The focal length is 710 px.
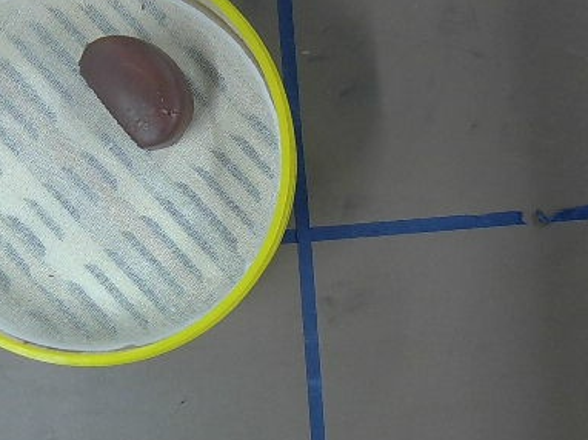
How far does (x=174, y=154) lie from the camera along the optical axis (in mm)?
406

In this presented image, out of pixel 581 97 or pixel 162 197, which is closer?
pixel 162 197

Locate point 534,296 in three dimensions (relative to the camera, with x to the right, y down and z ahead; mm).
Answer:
(169, 54, 496)

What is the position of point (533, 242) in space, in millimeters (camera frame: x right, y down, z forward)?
(167, 16, 495)

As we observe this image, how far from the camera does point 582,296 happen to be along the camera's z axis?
1.628 feet

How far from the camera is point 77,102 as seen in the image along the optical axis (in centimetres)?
40.6

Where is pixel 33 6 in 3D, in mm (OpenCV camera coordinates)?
(-145, -118, 401)

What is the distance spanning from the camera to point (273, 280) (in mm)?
492

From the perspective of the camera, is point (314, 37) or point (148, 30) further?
point (314, 37)

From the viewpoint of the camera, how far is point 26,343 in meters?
0.408

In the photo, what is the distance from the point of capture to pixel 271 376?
49.2cm

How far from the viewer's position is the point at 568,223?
19.51 inches

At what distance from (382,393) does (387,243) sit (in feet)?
0.344

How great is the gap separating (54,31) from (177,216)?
12.4cm

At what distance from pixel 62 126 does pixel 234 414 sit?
8.88 inches

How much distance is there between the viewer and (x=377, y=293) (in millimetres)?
493

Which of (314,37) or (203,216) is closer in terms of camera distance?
(203,216)

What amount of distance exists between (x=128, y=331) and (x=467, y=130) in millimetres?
263

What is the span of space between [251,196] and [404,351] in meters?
0.170

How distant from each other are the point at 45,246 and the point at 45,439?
0.162m

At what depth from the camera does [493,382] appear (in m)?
0.495
